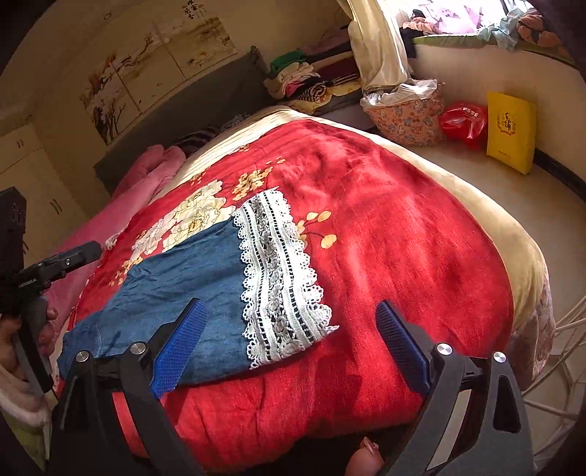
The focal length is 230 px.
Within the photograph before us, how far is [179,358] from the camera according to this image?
80mm

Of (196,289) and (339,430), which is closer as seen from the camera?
(339,430)

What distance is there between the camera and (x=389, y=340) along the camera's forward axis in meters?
0.091

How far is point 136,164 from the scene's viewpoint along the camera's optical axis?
4.216ft

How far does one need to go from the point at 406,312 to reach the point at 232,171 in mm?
501

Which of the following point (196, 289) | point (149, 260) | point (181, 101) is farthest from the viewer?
point (181, 101)

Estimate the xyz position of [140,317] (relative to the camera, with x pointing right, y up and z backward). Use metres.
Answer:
(-0.203, -0.104, -0.241)

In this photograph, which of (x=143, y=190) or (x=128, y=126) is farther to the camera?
(x=128, y=126)

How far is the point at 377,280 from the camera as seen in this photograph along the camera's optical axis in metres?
0.157

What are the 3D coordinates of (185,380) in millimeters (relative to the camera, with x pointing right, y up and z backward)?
(-95, -126, -156)

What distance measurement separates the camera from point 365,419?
0.100m

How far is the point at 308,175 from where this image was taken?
1.007 ft

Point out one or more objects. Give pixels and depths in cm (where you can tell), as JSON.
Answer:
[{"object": "white lace hem", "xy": [282, 278]}, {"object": "red floral blanket", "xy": [385, 227], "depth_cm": 18.5}, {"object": "pants", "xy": [190, 289], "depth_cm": 24.2}]

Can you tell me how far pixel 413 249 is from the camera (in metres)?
0.158

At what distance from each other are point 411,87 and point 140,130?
2.424 metres

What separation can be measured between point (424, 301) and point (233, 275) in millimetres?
179

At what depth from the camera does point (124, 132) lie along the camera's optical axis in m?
1.776

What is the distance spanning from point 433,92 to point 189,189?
133.8cm
